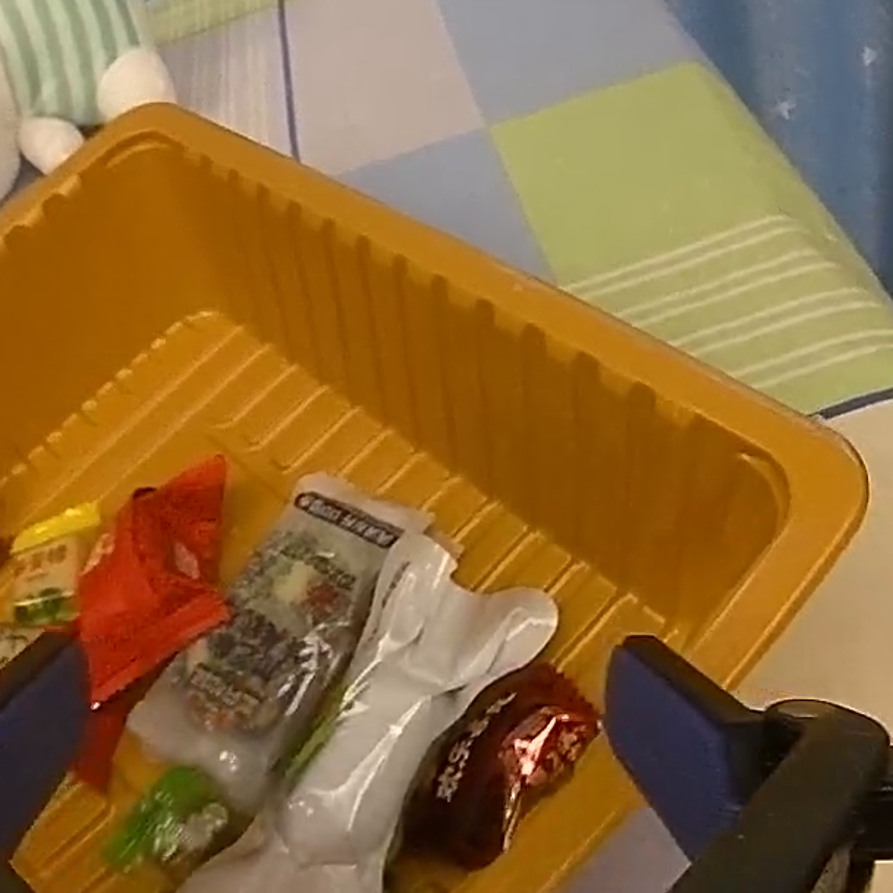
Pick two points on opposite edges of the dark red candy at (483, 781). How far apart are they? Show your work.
Real span ≈ 5.3 cm
Opposite edges: (418, 857), (573, 680)
Apparent span = √((573 - 418)² + (857 - 680)²) = 235 px
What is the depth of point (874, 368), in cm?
27.9
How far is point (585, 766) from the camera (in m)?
0.17
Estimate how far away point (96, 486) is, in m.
0.35
